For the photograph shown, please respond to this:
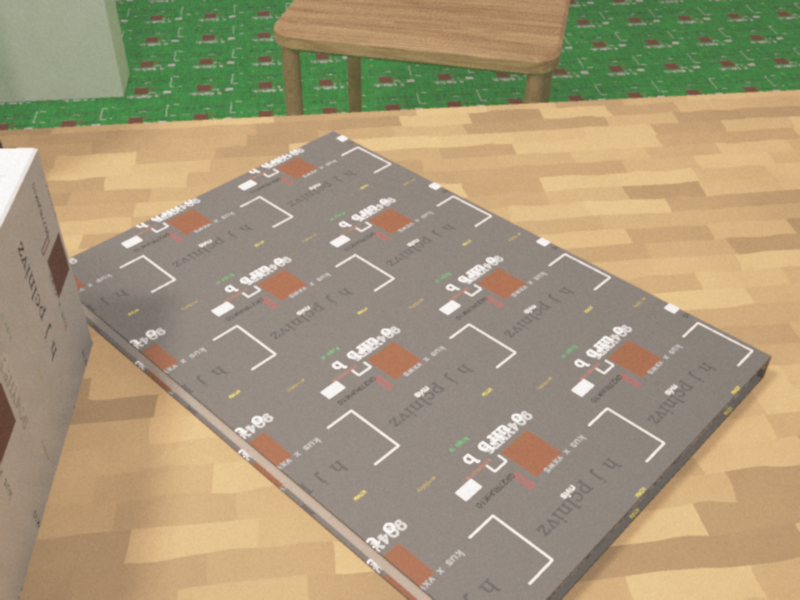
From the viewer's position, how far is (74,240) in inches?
14.05

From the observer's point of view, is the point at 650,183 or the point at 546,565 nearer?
the point at 546,565

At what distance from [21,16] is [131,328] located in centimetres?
196.1

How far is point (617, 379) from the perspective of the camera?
0.935 ft

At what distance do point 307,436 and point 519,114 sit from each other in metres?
0.24

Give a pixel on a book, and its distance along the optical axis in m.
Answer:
[417, 368], 0.288 m

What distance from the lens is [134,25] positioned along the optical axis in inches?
97.37

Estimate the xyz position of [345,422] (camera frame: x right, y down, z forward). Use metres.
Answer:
(-0.017, 0.037, 0.269)

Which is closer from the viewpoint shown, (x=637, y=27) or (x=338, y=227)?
(x=338, y=227)

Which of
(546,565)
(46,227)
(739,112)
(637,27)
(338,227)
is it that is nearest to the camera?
(546,565)

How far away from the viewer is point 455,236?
34.4cm

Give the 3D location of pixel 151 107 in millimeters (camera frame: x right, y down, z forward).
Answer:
(-590, -457, 2111)

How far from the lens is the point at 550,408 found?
0.902ft

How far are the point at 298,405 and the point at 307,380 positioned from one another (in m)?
0.01

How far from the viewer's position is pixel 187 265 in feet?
1.07

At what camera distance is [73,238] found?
358 mm

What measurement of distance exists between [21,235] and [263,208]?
124 millimetres

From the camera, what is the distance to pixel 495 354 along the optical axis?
0.29 meters
